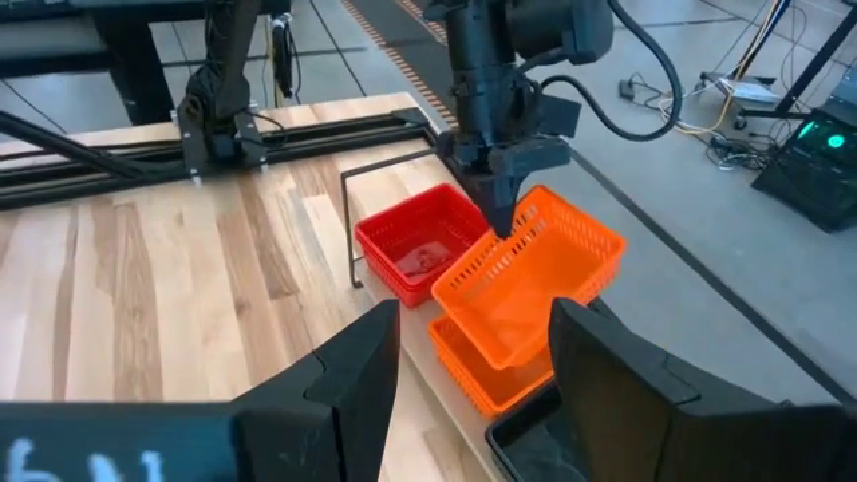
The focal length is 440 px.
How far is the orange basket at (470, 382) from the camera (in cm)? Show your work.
Real size: about 11.4 cm
Edges: (437, 357), (539, 388)
Size in the image = sqrt((539 - 437)^2 + (388 - 357)^2) = 107 px
Depth = focal length * real size / size in the image = 440 * 11.4 / 107 = 46.9 cm
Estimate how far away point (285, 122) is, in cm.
85.2
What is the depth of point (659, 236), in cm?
207.4
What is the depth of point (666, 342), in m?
1.647
